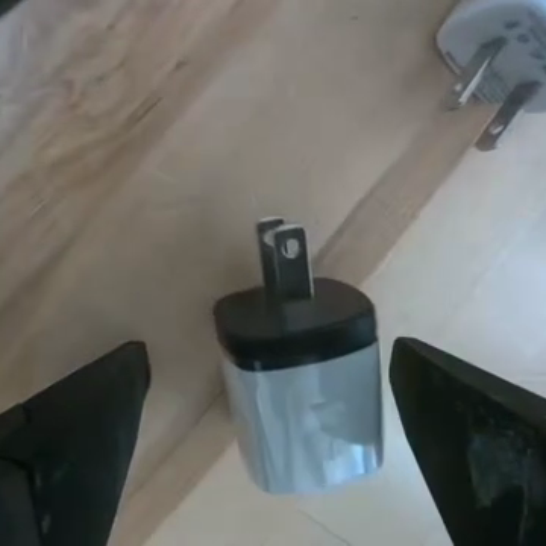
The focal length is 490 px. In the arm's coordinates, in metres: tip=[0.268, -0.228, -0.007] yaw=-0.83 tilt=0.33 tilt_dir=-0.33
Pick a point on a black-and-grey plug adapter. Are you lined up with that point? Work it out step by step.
Black-and-grey plug adapter: at (298, 372)
Going straight down, the gripper lands at: (273, 363)
Offset right in the image ≈ -0.005 m (measured parallel to the ground, though from here the point appears right of the landing spot)
Offset up in the image ≈ 0.007 m
Image right, in the arm's axes = (cos(yaw), sin(yaw)) = (cos(-0.83), sin(-0.83)) = (0.675, -0.738)
Image up, in the arm's axes = (-sin(yaw), cos(yaw)) = (0.738, 0.675)
Move = offset right × image right + offset up × image up = -0.005 × (0.675, -0.738) + 0.007 × (0.738, 0.675) = (0.002, 0.008) m
Target = tip + move = (0.268, -0.228) + (0.002, 0.008) = (0.270, -0.220) m
Length of the move = √(0.002² + 0.008²) = 0.008 m
Lined up (within 0.02 m)? 0.008 < 0.02, so yes
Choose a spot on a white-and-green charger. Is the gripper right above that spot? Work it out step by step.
White-and-green charger: at (545, 44)
Going straight down, the gripper lands at: (273, 363)
Offset right in the image ≈ 0.049 m
Offset up in the image ≈ 0.066 m
Image right, in the arm's axes = (cos(yaw), sin(yaw)) = (cos(-0.83), sin(-0.83)) = (0.675, -0.738)
Image up, in the arm's axes = (-sin(yaw), cos(yaw)) = (0.738, 0.675)
Move = offset right × image right + offset up × image up = 0.049 × (0.675, -0.738) + 0.066 × (0.738, 0.675) = (0.082, 0.008) m
Target = tip + move = (0.268, -0.228) + (0.082, 0.008) = (0.350, -0.220) m
Length of the move = √(0.082² + 0.008²) = 0.082 m
Lined up (within 0.02 m)? 0.082 ≥ 0.02, so no
